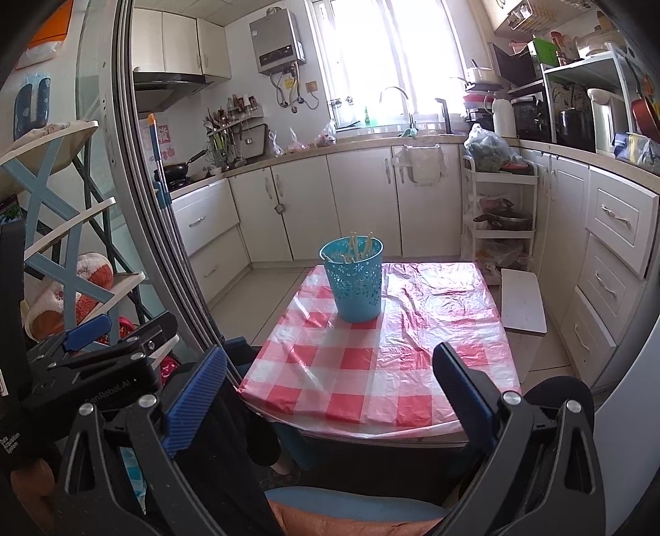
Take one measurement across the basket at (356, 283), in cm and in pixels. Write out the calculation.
Physical size ≈ 10.7 cm
Opposite edges: (328, 279), (381, 281)
Size in the image = √((381 − 328)² + (281 − 279)²) = 53 px
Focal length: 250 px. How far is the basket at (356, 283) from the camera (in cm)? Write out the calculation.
Distance = focal length × physical size ÷ size in the image = 250 × 10.7 ÷ 53 = 50.5 cm
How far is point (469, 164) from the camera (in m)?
0.962
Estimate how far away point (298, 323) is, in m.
0.574
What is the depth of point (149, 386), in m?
0.089
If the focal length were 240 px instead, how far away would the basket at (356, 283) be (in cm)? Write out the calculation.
Distance = focal length × physical size ÷ size in the image = 240 × 10.7 ÷ 53 = 48.5 cm
